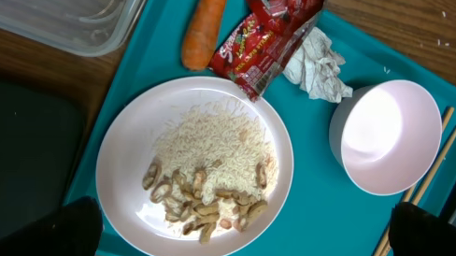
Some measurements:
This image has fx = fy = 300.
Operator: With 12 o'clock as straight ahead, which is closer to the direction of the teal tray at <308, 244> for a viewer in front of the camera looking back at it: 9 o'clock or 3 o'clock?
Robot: 9 o'clock
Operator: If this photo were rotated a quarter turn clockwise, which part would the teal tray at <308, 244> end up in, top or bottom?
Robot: bottom
